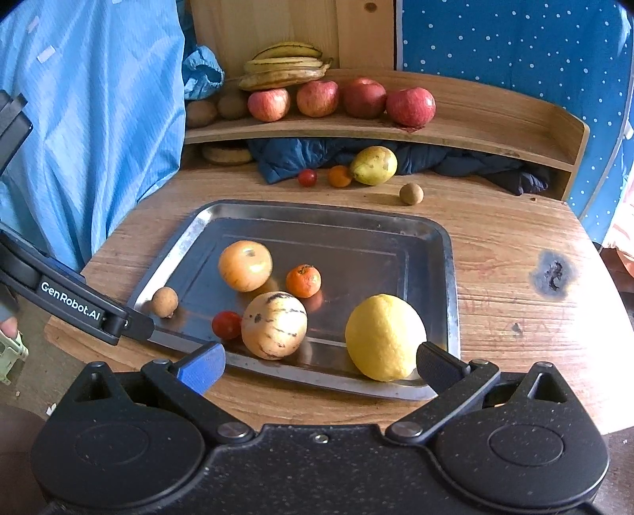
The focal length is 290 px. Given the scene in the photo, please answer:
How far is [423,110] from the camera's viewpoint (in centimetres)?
33.5

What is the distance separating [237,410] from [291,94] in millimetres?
424

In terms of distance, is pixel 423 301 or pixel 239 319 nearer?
pixel 239 319

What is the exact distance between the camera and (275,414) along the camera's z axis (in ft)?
0.630

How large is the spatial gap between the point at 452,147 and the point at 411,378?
0.332 meters

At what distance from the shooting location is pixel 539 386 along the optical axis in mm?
71

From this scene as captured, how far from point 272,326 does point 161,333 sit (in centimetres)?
11.2

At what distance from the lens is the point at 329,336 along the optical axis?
9.24 inches

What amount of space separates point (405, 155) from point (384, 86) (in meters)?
0.126

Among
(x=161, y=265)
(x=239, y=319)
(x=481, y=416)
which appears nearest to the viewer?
(x=481, y=416)

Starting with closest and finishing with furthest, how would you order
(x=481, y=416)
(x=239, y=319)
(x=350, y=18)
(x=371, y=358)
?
(x=481, y=416) → (x=371, y=358) → (x=239, y=319) → (x=350, y=18)

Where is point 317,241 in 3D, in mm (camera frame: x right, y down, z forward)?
(-4, -32, 312)

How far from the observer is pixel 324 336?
9.25 inches

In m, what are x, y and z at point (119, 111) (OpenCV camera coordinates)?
(-0.304, -0.243, 0.319)

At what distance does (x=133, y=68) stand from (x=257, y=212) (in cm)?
32.8

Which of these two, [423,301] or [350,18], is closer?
[423,301]

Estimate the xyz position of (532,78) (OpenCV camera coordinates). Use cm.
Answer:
(34.7, -31.8, 31.1)

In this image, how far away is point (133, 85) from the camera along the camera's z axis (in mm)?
321

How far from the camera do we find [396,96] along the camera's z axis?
13.49 inches

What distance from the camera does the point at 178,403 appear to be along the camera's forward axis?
63 mm

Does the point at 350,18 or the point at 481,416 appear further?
the point at 350,18

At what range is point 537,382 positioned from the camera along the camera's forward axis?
2.76 inches

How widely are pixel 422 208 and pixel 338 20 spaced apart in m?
0.327
